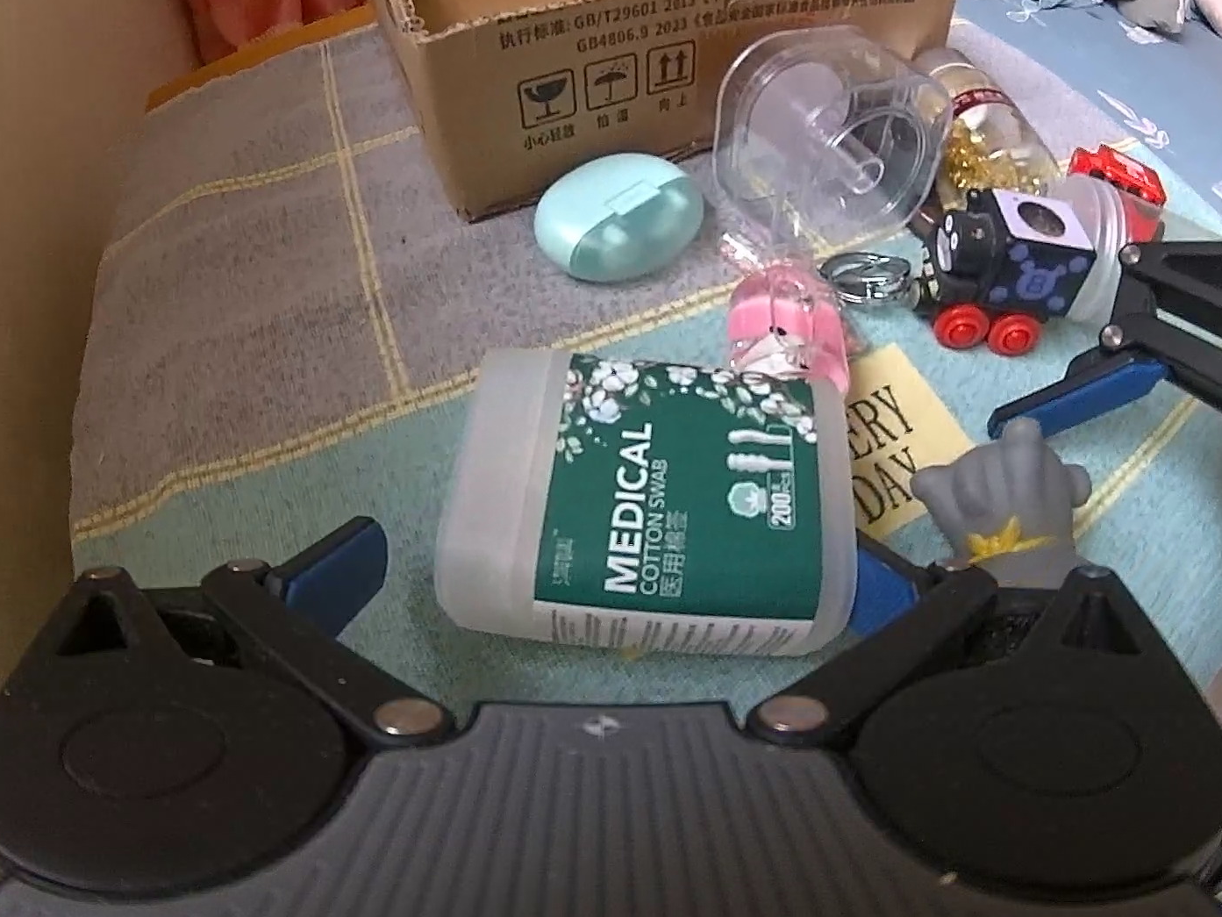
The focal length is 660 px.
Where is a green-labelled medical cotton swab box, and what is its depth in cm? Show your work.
Pixel: (652, 509)
Endpoints: (446, 501), (855, 504)
Span in pixels = √((855 − 446)² + (504 − 501)²) = 409 px
True span ≈ 8.2 cm
Depth = focal length × true span / span in pixels = 660 × 8.2 / 409 = 13.2 cm
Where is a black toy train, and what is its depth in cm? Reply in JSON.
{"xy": [1002, 271], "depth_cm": 16.7}
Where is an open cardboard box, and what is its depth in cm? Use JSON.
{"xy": [660, 33], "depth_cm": 20.5}
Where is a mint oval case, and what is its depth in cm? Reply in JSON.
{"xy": [618, 213], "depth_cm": 20.7}
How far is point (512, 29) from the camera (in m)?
0.18
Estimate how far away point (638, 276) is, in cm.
21.8
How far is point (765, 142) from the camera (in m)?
0.20
